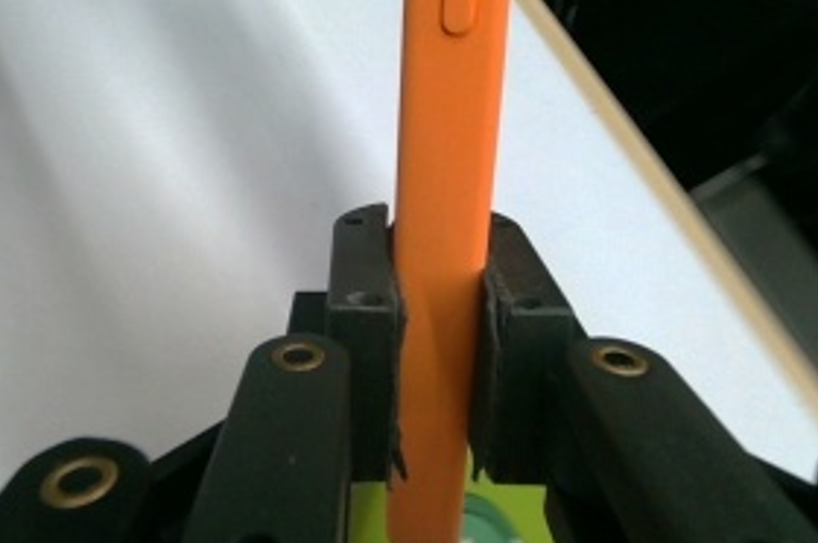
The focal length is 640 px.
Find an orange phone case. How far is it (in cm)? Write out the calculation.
Pixel: (448, 153)
Endpoints: (398, 201), (491, 206)
Apparent size = √((491 - 398)² + (206 - 201)²) = 93 px
Real size ≈ 1.1 cm
Depth = focal length × real size / apparent size = 640 × 1.1 / 93 = 7.6 cm
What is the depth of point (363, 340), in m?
0.072
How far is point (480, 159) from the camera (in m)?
0.075
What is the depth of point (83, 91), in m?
0.183
